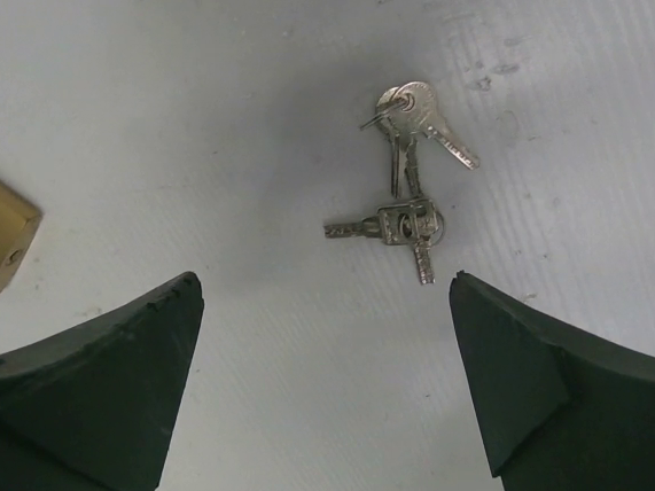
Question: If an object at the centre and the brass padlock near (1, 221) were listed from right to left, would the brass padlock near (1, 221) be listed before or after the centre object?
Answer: after

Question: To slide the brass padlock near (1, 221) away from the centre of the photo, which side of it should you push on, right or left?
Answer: right

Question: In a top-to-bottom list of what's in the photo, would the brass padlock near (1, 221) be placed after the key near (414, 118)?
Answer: yes

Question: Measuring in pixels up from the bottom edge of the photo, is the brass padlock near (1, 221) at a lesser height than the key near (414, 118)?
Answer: yes

